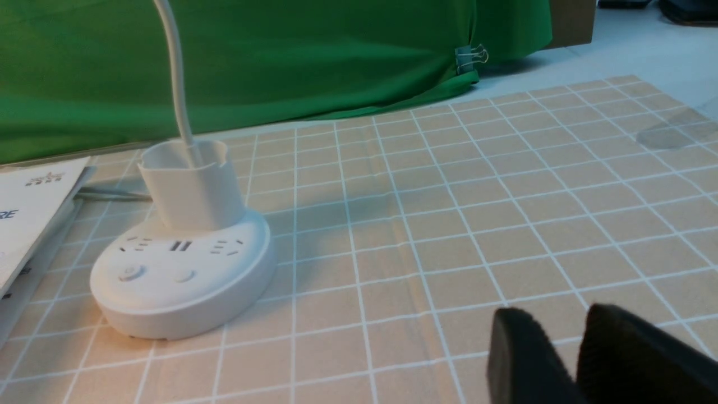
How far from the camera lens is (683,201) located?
0.42 m

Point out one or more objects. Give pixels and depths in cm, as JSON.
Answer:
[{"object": "binder clip", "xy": [470, 56], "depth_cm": 61.7}]

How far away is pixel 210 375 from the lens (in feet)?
1.06

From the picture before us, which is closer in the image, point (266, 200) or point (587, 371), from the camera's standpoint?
point (587, 371)

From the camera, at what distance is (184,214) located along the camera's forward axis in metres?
0.39

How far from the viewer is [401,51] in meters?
0.60

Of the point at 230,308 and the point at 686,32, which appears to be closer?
the point at 230,308

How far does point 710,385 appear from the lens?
85 millimetres

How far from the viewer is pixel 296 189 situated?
493 millimetres

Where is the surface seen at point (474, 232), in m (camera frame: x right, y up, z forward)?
(0.094, -0.020, 0.412)

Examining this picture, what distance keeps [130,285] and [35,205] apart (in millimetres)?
152

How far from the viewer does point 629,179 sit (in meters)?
0.45

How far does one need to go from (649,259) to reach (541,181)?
0.12 meters

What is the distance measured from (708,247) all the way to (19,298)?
0.52 m

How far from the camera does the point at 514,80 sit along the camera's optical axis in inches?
25.68

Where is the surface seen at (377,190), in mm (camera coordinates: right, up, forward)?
(17, 15, 476)

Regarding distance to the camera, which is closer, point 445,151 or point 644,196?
point 644,196

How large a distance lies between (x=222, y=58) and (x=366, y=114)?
176 mm
